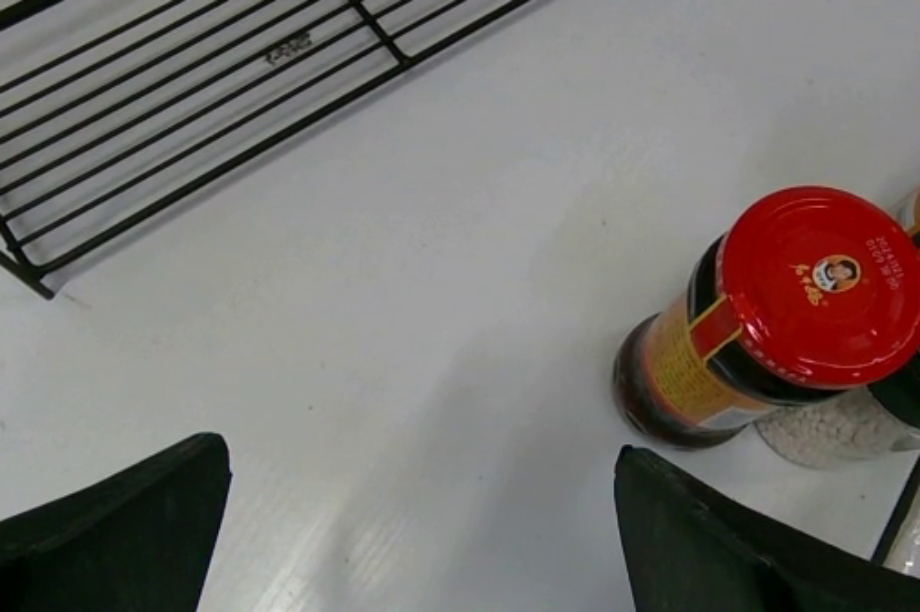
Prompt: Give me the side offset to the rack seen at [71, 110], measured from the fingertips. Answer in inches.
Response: Should be 7.5 inches left.

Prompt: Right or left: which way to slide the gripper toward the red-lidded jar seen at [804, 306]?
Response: Should be right.

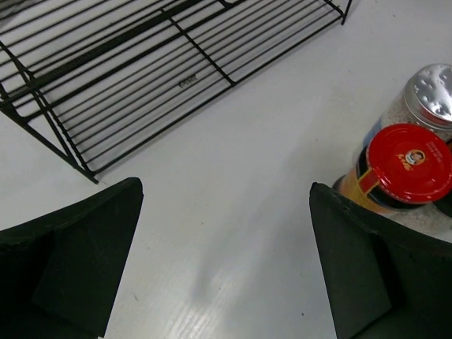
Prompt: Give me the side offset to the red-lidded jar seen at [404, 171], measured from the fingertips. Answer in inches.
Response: Should be 5.2 inches right.

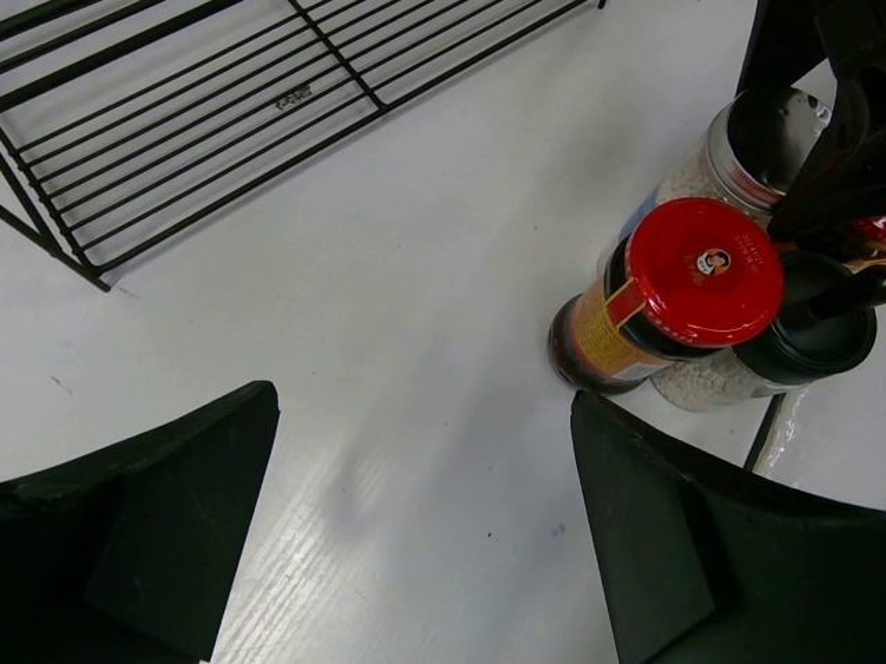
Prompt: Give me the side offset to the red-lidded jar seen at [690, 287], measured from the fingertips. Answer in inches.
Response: Should be 4.1 inches right.

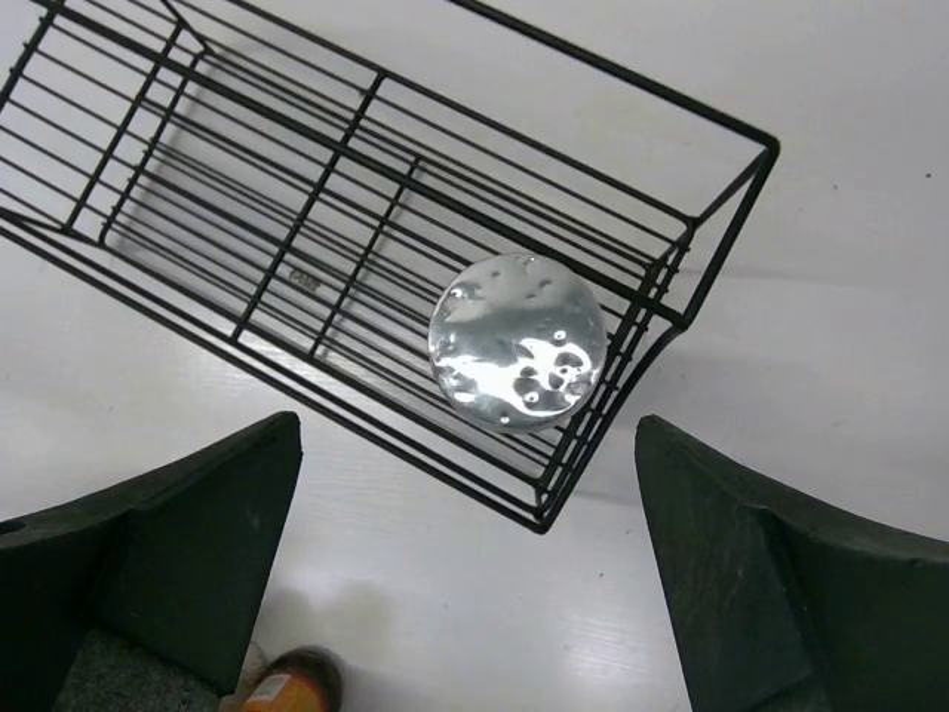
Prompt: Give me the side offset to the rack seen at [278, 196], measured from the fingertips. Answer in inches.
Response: Should be 6.9 inches left.

